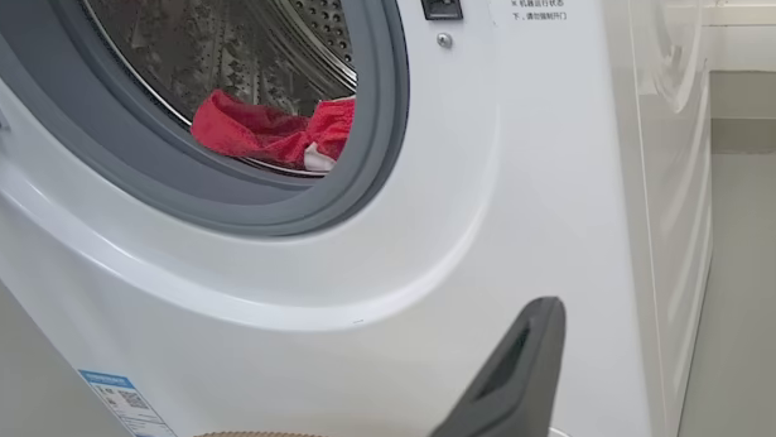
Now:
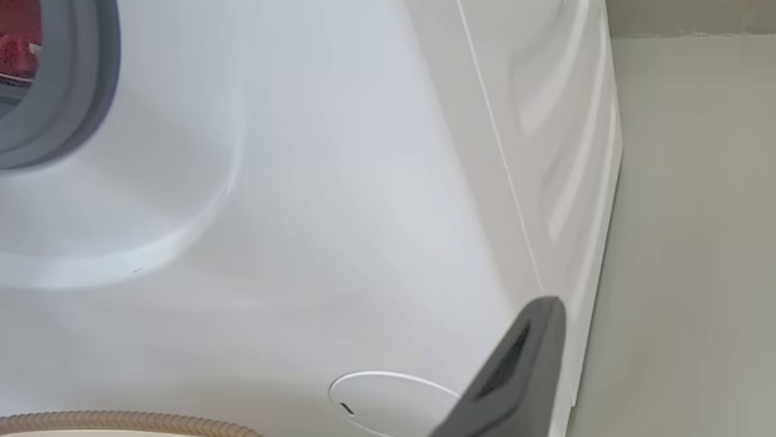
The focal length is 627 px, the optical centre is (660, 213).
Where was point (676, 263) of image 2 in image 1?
[760, 355]
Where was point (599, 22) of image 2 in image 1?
[706, 141]
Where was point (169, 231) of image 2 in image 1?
[391, 291]
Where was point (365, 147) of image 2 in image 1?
[565, 237]
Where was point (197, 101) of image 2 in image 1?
[444, 197]
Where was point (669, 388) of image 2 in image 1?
out of view
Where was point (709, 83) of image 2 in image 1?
out of view
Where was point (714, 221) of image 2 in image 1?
out of view
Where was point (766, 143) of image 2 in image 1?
out of view
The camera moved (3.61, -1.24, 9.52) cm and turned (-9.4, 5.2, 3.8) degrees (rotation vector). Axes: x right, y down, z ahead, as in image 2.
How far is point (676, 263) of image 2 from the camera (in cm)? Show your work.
In image 1: (760, 355)
Lens distortion: small
With the camera's turn undone = (760, 355) rotated by (9.4, -5.2, -3.8) degrees = (706, 244)
Disparity in x = 706 - 676 = 30 px
Pixels from centre = 706 - 660 = 46 px
Depth = (focal length * move right - pixels from centre * move ahead) / disparity = (627 * 3.61 - 46 * 9.52) / 30 = (2263.47 - 437.92) / 30 = 1825.55 / 30 = 60.9 cm
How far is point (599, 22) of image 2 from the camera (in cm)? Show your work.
In image 1: (706, 141)
Lens distortion: small
With the camera's turn undone = (706, 141) rotated by (9.4, -5.2, -3.8) degrees = (641, 33)
Disparity in x = 641 - 599 = 42 px
Pixels from centre = 641 - 660 = -19 px
Depth = (focal length * move right - pixels from centre * move ahead) / disparity = (627 * 3.61 - (-19) * 9.52) / 42 = (2263.47 - (-180.88)) / 42 = 2444.35 / 42 = 58.2 cm
